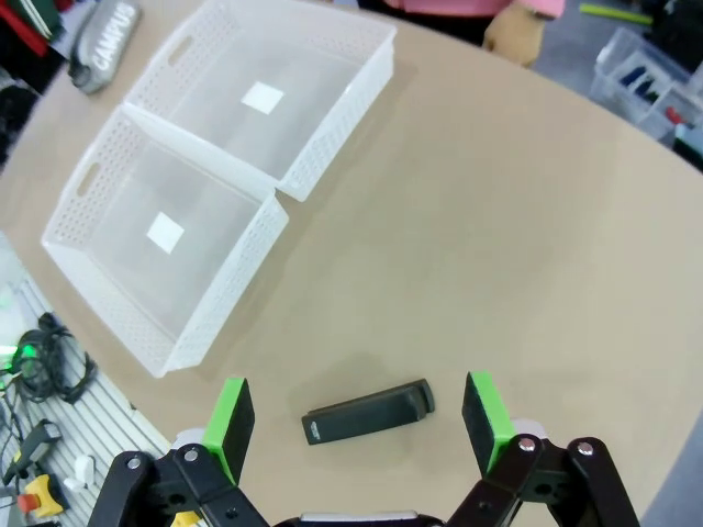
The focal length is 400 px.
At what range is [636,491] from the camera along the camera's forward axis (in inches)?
11.40

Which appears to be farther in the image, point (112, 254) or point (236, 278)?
point (112, 254)

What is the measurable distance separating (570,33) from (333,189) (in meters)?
1.664

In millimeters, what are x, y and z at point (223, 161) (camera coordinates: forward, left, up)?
(389, 133, 114)

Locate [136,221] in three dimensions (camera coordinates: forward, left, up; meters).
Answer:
(0.470, 0.282, 0.067)

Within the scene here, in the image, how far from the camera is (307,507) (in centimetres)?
36.0

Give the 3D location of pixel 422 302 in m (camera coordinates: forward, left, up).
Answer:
(0.378, -0.067, -0.029)

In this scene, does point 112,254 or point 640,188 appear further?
point 112,254

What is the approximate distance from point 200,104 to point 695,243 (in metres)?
0.640

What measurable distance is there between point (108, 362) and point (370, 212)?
38.1 centimetres

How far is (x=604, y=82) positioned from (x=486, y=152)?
1.318 metres

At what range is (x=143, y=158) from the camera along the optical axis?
1.606ft

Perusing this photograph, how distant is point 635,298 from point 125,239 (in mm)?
604

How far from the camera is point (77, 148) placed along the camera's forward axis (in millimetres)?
535

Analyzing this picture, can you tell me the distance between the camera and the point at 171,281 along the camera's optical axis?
1.442 ft

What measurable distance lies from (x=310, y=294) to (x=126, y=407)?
43.4 centimetres

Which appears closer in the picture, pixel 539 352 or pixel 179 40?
pixel 539 352

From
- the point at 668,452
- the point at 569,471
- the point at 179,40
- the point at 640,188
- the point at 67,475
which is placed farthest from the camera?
the point at 67,475

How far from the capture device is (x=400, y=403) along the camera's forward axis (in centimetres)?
31.4

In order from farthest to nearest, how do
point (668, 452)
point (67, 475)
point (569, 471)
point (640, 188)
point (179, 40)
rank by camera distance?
point (67, 475) → point (179, 40) → point (640, 188) → point (668, 452) → point (569, 471)

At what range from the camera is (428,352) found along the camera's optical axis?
36.7 cm

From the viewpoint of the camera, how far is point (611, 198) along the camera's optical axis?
1.168ft

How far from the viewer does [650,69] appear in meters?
1.201
